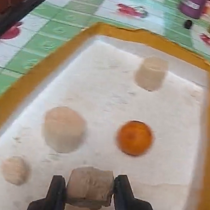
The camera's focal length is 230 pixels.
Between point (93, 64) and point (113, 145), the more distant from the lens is point (93, 64).
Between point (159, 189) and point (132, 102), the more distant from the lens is point (132, 102).
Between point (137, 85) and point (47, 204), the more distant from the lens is point (137, 85).
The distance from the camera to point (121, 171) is 19.7 cm.
